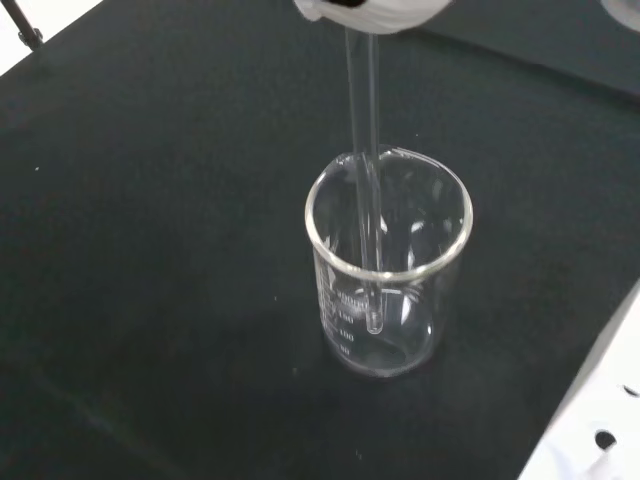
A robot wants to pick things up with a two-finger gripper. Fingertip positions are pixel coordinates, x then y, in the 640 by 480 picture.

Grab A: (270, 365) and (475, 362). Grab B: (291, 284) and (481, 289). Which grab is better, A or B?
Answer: B

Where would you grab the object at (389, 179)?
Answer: [[287, 243], [490, 254]]

